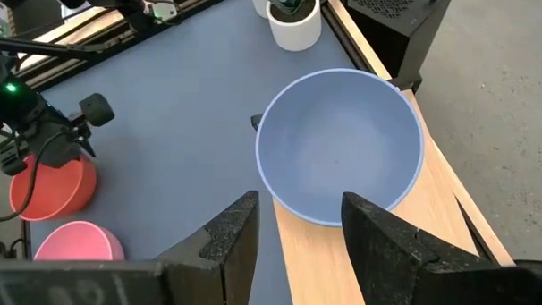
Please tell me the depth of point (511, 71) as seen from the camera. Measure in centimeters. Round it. 133 cm
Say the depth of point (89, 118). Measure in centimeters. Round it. 49 cm
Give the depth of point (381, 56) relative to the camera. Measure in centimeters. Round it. 102 cm
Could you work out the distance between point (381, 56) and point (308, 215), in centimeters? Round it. 94 cm
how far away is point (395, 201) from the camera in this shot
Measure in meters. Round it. 0.22 m
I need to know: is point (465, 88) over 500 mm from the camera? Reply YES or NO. YES
